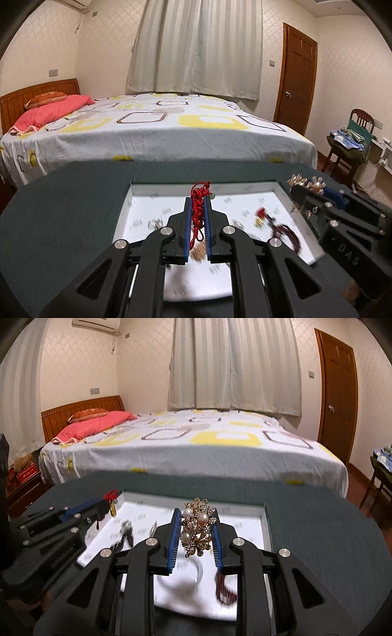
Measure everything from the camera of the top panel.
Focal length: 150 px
the white tray @ (245, 188) camera distance: 0.312 metres
farther from camera (the surface at (131, 46) vs the surface at (170, 102)): the surface at (131, 46)
the surface at (78, 192) camera distance: 0.276 metres
